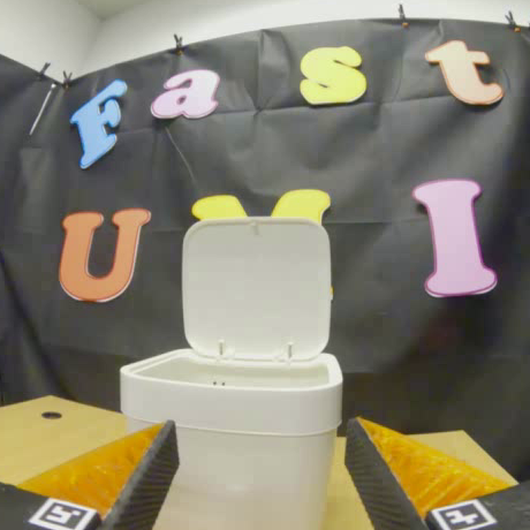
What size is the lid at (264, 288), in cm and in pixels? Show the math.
Actual span ≈ 19.1 cm
Edges: (182, 288), (330, 288)
Span in pixels = 330 − 182 = 148 px
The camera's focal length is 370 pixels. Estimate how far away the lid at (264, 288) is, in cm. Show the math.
Distance = focal length × actual span / span in pixels = 370 × 19.1 / 148 = 47.8 cm
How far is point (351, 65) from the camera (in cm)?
90.4
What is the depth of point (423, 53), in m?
0.849
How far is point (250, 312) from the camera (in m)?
0.464
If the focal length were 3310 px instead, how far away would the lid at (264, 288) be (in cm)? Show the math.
Distance = focal length × actual span / span in pixels = 3310 × 19.1 / 148 = 427.2 cm
